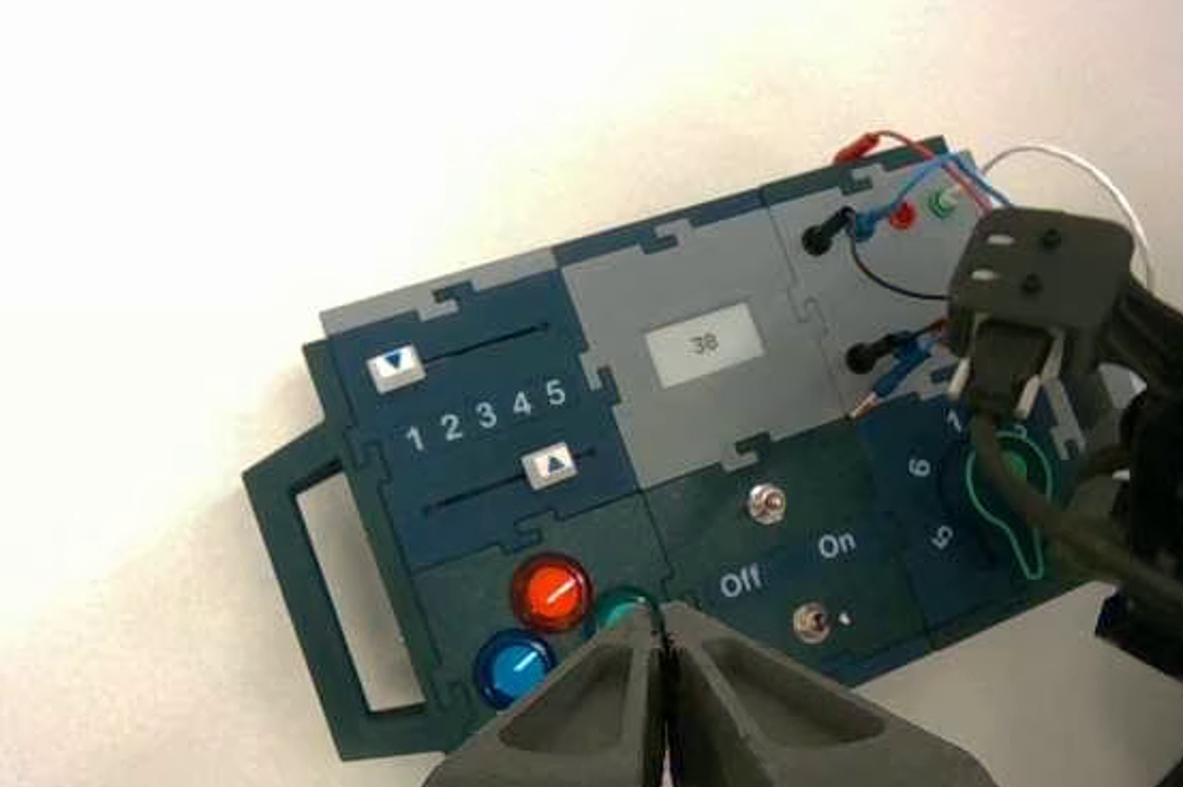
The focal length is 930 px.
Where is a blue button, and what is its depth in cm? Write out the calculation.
Location: (514, 664)
Edges: (481, 694), (537, 638)
Size in pixels = √((537 - 481)² + (694 - 638)²) = 79 px
True size ≈ 3.0 cm
Depth = focal length × true size / size in pixels = 930 × 3.0 / 79 = 35.3 cm
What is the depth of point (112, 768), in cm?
40.8
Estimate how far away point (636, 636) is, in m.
0.12
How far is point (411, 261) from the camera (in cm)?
46.4
